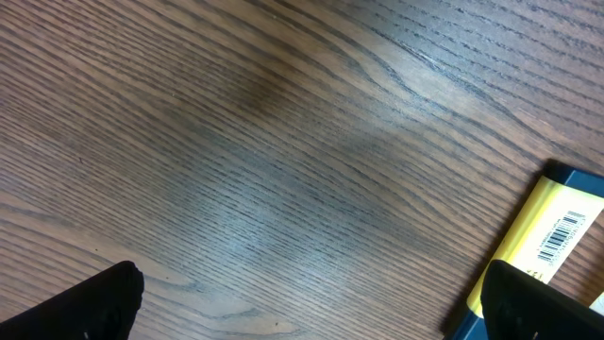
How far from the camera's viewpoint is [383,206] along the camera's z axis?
0.504 feet

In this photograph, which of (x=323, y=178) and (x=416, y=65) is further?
(x=323, y=178)

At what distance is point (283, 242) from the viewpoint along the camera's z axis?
167mm

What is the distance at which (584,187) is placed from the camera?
0.419 feet

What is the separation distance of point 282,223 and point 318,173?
34 mm

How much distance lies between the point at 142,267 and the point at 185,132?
0.302ft

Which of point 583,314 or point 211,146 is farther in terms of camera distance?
point 211,146

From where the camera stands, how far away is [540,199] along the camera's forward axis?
0.14m

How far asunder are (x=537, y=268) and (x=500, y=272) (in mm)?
83

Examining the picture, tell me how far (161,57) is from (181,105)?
0.02 metres

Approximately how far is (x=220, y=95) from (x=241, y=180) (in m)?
0.04

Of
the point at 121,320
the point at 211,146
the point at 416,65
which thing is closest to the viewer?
the point at 121,320

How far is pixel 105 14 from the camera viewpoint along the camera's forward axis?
0.13m

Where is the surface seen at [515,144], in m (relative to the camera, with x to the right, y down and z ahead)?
(0.096, -0.012, 0.137)

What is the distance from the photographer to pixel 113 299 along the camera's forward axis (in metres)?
0.08

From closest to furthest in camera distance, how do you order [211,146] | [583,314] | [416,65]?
[583,314] < [416,65] < [211,146]

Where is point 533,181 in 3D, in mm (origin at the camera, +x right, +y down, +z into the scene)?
(107, 5, 142)

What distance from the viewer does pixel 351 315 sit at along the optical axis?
18.0 centimetres

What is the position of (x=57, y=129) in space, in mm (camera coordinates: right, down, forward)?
(-127, -21, 156)

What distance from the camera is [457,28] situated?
123 mm

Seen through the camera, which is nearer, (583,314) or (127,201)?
(583,314)

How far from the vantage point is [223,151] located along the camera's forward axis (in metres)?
0.15

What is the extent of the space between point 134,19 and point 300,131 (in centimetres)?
8.8
